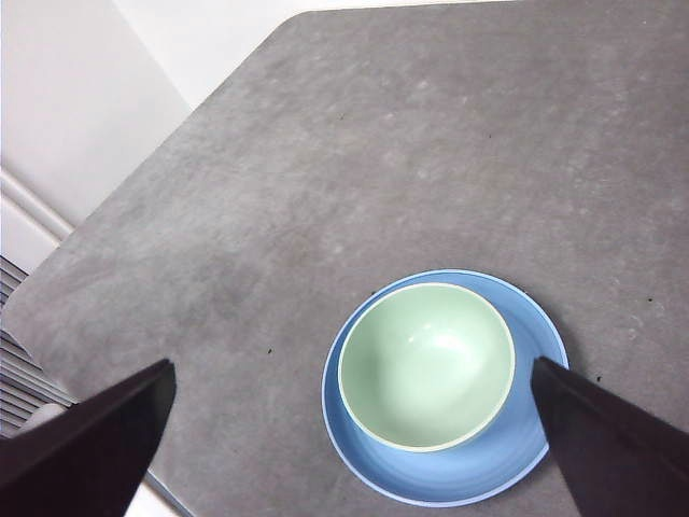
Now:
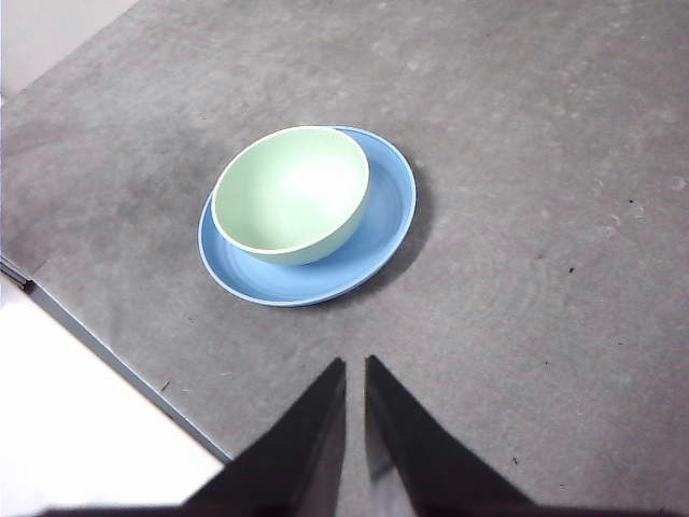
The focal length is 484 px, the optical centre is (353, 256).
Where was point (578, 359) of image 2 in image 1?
hidden
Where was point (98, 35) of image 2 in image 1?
[140, 168]
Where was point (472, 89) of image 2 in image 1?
[480, 193]
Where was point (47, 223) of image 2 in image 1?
[104, 358]
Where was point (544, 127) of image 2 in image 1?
[554, 226]
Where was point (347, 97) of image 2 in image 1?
[364, 210]
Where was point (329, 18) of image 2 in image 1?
[342, 134]
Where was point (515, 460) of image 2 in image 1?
out of view
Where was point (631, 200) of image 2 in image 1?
[650, 299]
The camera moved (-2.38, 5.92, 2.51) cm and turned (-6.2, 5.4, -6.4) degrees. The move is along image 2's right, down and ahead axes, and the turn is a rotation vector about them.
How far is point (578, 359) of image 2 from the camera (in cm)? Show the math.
In image 1: hidden, so can't triangulate
Depth ≈ 33.2 cm
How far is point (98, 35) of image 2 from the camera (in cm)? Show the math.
In image 1: (140, 168)
Lens distortion: small
Without the rotation = (140, 168) rotated by (6.2, -5.4, 6.4) degrees = (91, 79)
Disparity in y = 79 - 35 = 44 px
Pixels from centre = 79 - 256 = -177 px
Depth = (focal length * move down - pixels from centre * move ahead) / disparity = (484 * 5.92 - (-177) * 2.51) / 44 = (2865.28 - (-444.27)) / 44 = 3309.55 / 44 = 75.2 cm
